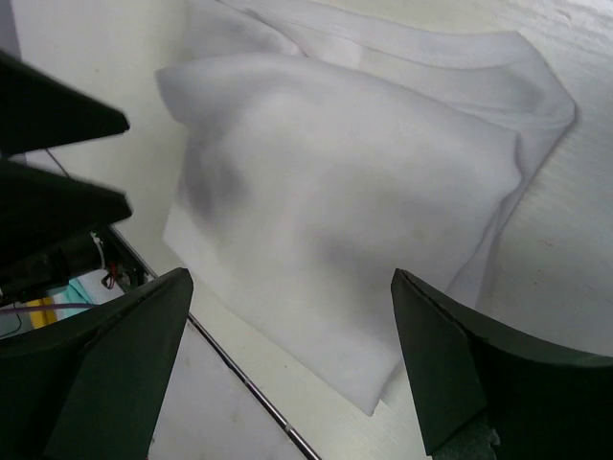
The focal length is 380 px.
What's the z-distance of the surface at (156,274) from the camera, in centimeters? Around 47.9 cm.
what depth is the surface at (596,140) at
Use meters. Roughly 0.147 m from the viewpoint.
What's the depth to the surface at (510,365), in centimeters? Looks like 6.5 cm.
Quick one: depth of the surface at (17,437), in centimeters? Depth: 6.4 cm.
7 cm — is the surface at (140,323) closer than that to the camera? no
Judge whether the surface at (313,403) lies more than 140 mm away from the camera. yes
